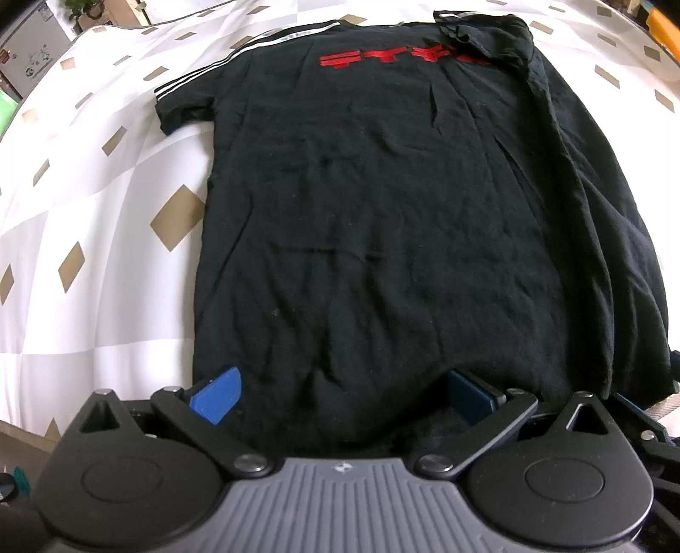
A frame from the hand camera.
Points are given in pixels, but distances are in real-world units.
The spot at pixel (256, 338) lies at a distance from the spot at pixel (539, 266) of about 17.0 centimeters.
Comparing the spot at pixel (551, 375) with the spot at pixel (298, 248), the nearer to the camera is the spot at pixel (551, 375).
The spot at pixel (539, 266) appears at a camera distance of 16.2 centimeters.
